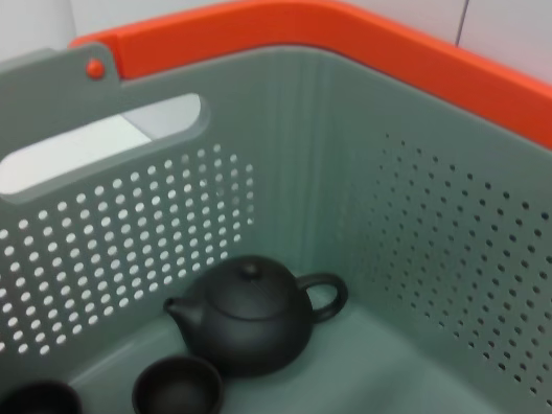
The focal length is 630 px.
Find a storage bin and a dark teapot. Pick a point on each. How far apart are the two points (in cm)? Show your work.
Storage bin: pixel (360, 148), depth ~ 35.7 cm
Dark teapot: pixel (246, 316), depth ~ 35.5 cm
Gap in the image plane ~ 11.4 cm
Depth gap = 35.7 - 35.5 = 0.2 cm
Distance = sqrt(gap in the image plane**2 + depth gap**2) = sqrt(11.4**2 + 0.2**2) = 11.4 cm
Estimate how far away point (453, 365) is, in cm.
38.5
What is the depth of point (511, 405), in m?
0.36
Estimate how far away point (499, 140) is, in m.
0.29
